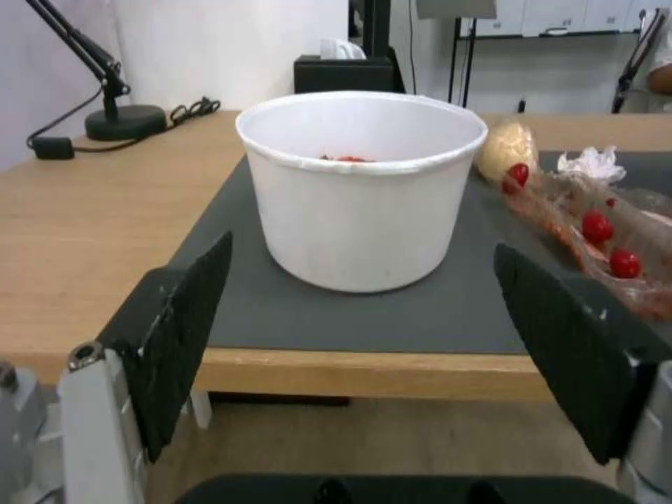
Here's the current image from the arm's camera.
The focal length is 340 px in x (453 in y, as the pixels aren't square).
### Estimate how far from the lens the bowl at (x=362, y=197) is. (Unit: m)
Roughly 0.237 m from the viewpoint.

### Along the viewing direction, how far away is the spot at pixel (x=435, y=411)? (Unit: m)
Roughly 1.200 m from the viewpoint.

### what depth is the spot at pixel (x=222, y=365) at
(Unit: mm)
I'd estimate 250 mm.

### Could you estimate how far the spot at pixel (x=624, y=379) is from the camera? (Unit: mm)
73 mm from the camera.

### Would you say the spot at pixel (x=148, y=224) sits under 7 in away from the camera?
No.

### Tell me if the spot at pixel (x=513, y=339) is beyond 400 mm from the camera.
No.

